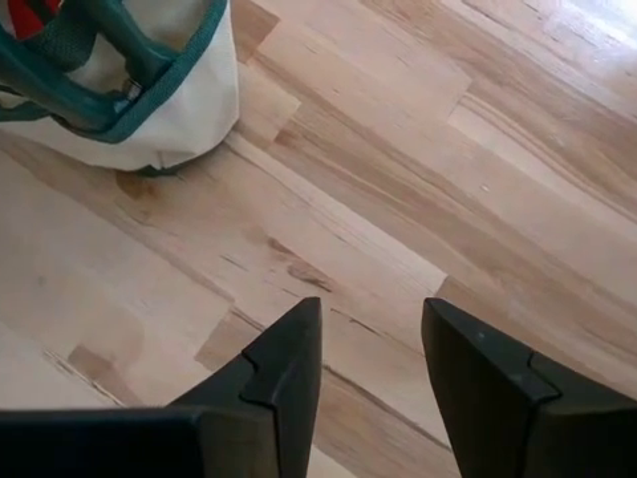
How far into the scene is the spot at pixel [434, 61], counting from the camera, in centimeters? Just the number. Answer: 30.1
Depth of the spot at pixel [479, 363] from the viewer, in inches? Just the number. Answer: 2.8
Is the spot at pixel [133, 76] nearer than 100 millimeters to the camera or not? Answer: No.
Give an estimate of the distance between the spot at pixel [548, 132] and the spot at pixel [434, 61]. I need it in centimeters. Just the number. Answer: 9.4
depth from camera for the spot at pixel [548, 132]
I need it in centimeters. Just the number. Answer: 28.9
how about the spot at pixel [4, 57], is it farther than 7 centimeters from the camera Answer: Yes.
